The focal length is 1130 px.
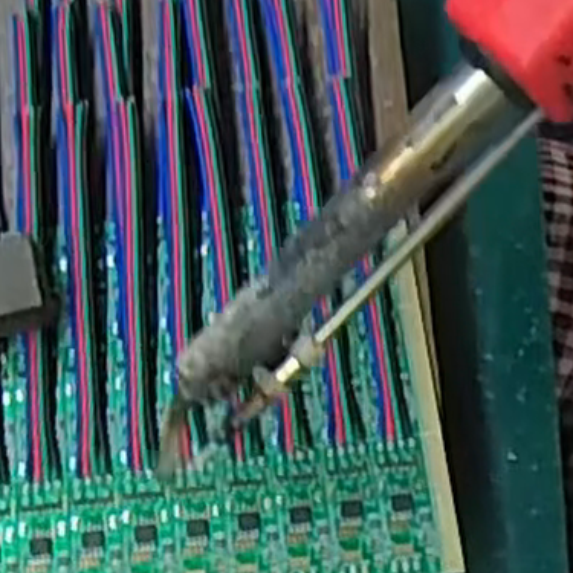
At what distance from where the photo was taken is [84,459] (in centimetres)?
27.1

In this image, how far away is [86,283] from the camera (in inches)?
11.27

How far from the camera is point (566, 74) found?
20.5 cm

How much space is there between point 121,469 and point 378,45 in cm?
13.6

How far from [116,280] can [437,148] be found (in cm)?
10.5

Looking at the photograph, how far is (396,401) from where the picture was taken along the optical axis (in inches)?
10.84

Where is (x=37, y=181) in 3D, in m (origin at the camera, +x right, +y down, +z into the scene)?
(-0.065, -0.028, 0.295)

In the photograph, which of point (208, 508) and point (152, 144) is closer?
point (208, 508)

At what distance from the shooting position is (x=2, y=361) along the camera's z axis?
0.279m

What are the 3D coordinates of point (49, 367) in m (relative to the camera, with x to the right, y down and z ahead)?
(-0.058, 0.020, 0.279)

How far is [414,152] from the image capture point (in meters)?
0.215

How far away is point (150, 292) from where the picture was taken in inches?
11.23

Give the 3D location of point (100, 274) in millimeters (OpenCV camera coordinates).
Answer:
(-47, -3, 287)

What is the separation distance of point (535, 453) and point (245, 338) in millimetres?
115

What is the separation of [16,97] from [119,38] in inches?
1.27

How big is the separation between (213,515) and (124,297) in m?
0.059

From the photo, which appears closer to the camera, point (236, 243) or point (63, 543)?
point (63, 543)

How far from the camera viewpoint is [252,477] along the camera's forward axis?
0.883 feet

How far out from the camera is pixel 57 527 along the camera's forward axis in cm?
26.5

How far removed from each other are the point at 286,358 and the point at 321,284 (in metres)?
0.024
